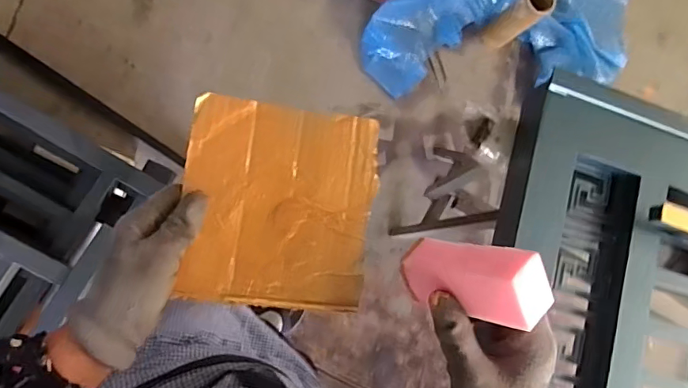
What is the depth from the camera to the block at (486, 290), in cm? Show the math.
Edge pixels: (400, 265), (553, 296)
True span across the line of sight ≈ 10.5 cm
Apparent span = √((553 − 400)² + (296 − 265)²) = 156 px
Focal length ≈ 490 px
Distance = focal length × true span ÷ apparent span = 490 × 10.5 ÷ 156 = 33.0 cm
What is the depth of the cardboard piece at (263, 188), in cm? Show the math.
Edge pixels: (292, 108), (260, 305)
True span across the line of sight ≈ 16.1 cm
Apparent span = √((292 − 260)² + (305 − 108)²) = 200 px
Distance = focal length × true span ÷ apparent span = 490 × 16.1 ÷ 200 = 39.4 cm
